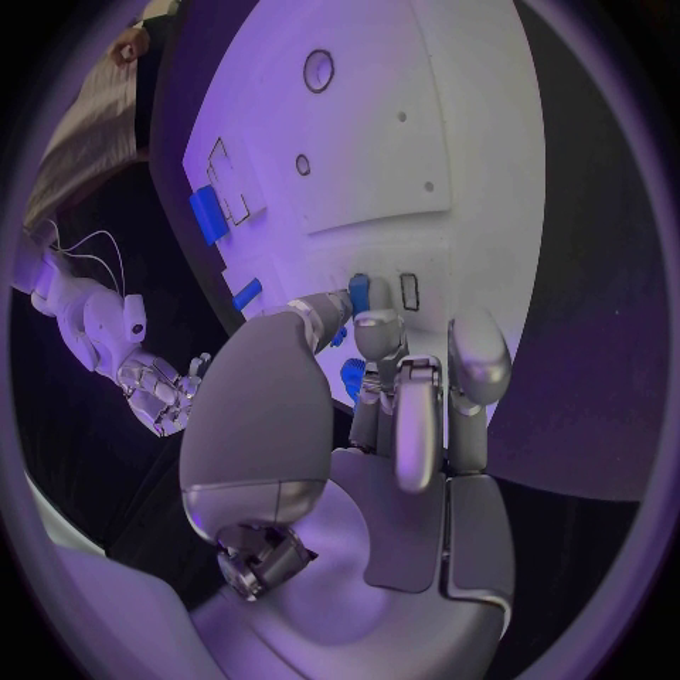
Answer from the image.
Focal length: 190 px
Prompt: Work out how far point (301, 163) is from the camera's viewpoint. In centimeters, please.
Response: It's roughly 11.1 cm from the lens.

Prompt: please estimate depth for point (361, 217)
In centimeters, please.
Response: Roughly 11.3 cm from the viewpoint.

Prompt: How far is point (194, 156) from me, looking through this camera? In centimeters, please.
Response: I'd say 15.7 cm.

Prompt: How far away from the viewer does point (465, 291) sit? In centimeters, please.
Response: Estimated at 10.9 cm.

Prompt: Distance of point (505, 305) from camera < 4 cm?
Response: no

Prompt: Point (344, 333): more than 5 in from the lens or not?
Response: yes

